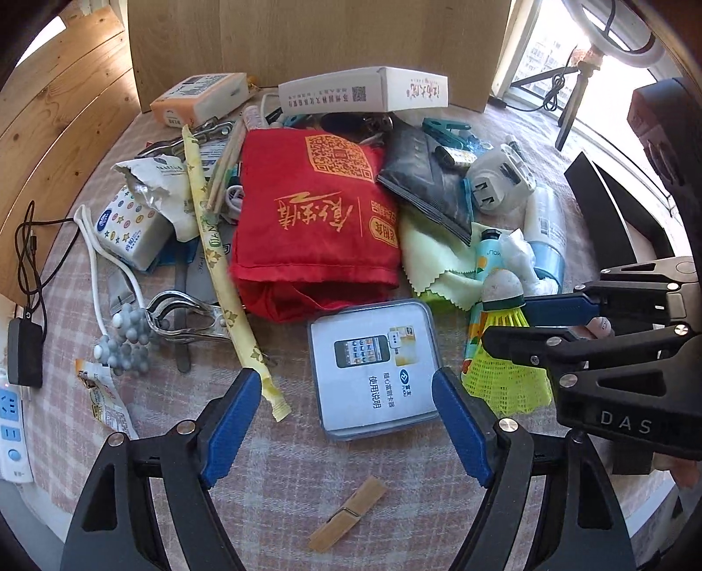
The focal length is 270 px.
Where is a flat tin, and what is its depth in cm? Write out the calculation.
Location: (373, 369)
Opposite edges: (314, 379), (439, 359)
Apparent span = √((439 − 314)² + (379 − 359)²) = 127 px
Actual span ≈ 6.0 cm
Depth = focal length × actual span / apparent span = 270 × 6.0 / 127 = 12.8 cm
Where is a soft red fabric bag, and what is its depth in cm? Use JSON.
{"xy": [316, 220], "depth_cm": 11.5}
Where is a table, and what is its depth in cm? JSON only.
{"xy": [281, 496], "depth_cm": 11.7}
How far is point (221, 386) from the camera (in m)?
0.13
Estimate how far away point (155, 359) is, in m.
0.14
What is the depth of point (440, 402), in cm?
9.9
